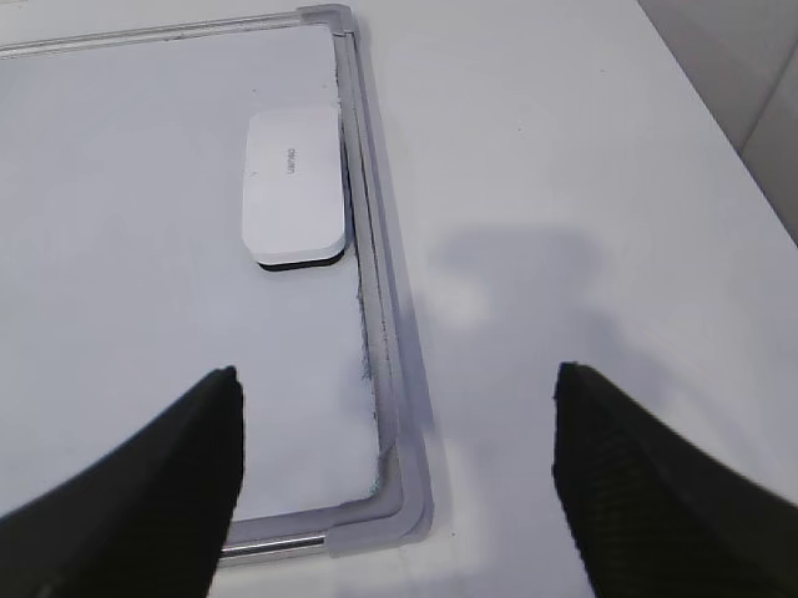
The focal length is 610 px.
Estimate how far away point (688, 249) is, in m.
0.38
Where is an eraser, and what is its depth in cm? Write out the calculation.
Pixel: (296, 186)
Opposite edges: (243, 186), (343, 181)
Apparent size = sqrt((343 - 243)**2 + (186 - 181)**2) = 100 px
Actual size ~ 6.1 cm
Distance from the camera = focal length * actual size / apparent size = 610 * 6.1 / 100 = 37.2 cm
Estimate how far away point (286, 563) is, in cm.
28.2
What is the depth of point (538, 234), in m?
0.39
